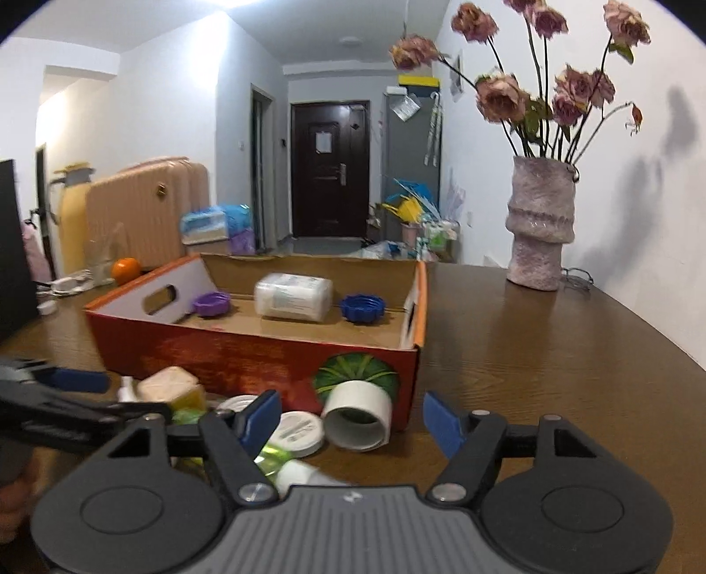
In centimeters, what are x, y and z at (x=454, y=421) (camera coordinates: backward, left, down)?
(-9.8, -3.2, 3.3)

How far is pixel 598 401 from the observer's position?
24.2cm

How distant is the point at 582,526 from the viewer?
0.04 meters

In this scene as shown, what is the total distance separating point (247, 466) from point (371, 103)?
16.625ft

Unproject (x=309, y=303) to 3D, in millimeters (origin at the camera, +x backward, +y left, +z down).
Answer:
(-377, 51, -18)

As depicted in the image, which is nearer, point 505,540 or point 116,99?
point 505,540

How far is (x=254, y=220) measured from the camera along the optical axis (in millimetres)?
3693

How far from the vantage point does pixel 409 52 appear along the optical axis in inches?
13.81

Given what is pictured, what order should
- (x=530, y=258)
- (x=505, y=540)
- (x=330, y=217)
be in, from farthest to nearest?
(x=330, y=217)
(x=530, y=258)
(x=505, y=540)

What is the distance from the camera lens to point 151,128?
231.0 centimetres

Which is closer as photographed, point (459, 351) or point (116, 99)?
point (459, 351)

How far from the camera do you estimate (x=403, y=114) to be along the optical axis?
2598mm

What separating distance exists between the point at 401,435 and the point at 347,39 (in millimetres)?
4294

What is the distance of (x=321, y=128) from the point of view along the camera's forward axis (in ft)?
13.93

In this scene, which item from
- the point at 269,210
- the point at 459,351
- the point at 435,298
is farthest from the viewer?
the point at 269,210

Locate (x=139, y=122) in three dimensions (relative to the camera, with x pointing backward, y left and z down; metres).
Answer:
(-2.282, 2.118, -1.935)

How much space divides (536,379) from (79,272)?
944 millimetres

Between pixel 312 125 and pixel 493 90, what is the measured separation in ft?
15.56

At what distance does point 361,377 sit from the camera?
0.690ft

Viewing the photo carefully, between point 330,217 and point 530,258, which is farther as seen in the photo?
point 330,217

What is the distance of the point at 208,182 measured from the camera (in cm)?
64.7

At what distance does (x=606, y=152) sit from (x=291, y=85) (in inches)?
193.67

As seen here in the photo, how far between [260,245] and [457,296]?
379.4 cm
